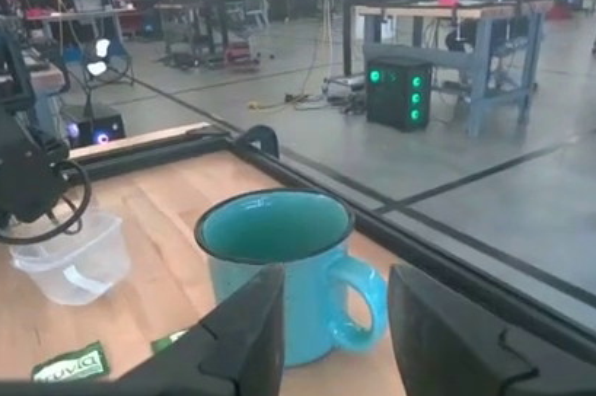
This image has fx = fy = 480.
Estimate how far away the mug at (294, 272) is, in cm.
37.9
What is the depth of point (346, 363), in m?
0.337
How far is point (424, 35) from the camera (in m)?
3.684
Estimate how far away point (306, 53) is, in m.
5.079
